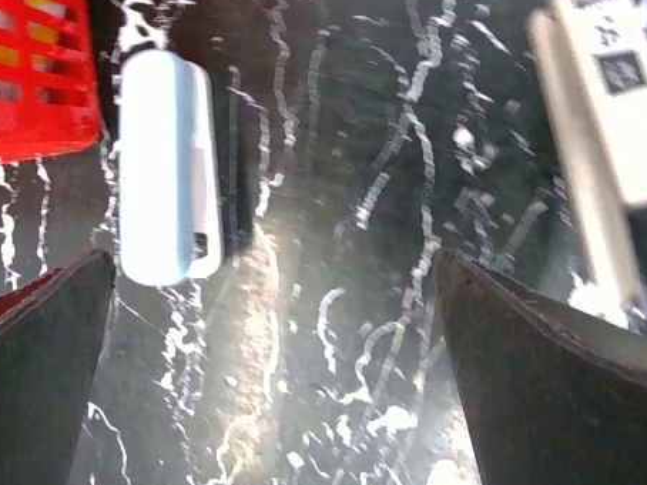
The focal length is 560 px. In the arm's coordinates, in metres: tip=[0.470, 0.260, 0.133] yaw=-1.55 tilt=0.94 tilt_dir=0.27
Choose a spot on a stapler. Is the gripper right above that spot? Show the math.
Stapler: at (166, 167)
Spot straight below the gripper: (359, 240)
Error right in the image ≈ -0.073 m
Error up in the image ≈ 0.034 m
Image right, in the arm's axes = (cos(yaw), sin(yaw)) = (cos(-1.55), sin(-1.55)) = (0.021, -1.000)
Image up, in the arm's axes = (-sin(yaw), cos(yaw)) = (1.000, 0.021)
Move = error right * image right + error up * image up = -0.073 * (0.021, -1.000) + 0.034 * (1.000, 0.021) = (0.032, 0.074) m
Target = tip + move = (0.470, 0.260) + (0.032, 0.074) = (0.502, 0.334) m
Distance to move = sqrt(0.032^2 + 0.074^2) = 0.081 m
Lined up (within 0.02 m)? 0.081 >= 0.02, so no
